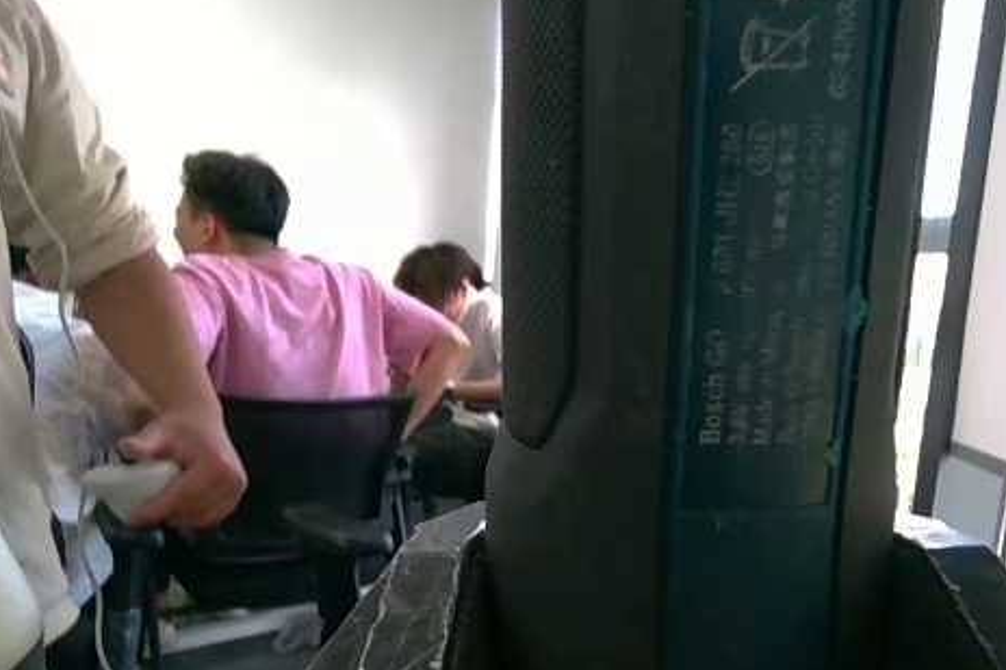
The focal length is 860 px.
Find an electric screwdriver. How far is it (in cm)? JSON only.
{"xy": [718, 76], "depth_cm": 5.9}
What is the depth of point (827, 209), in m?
0.06
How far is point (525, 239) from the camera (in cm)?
6.6
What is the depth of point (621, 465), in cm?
6.6
